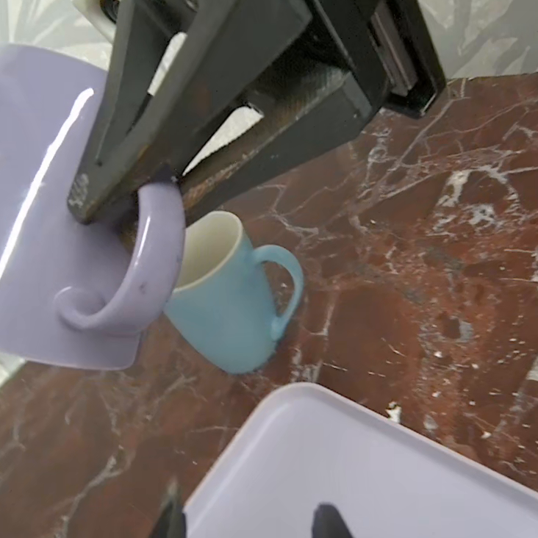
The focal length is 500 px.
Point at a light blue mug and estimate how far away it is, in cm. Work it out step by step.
Pixel: (223, 300)
Endpoints: (193, 347), (259, 246)
Size in pixels = √((259 − 193)² + (347 − 246)²) = 121 px
Real size ≈ 9.2 cm
Distance = focal length × real size / size in pixels = 500 × 9.2 / 121 = 38.0 cm
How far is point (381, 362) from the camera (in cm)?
35.3
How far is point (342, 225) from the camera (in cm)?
48.9
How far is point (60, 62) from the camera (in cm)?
14.6
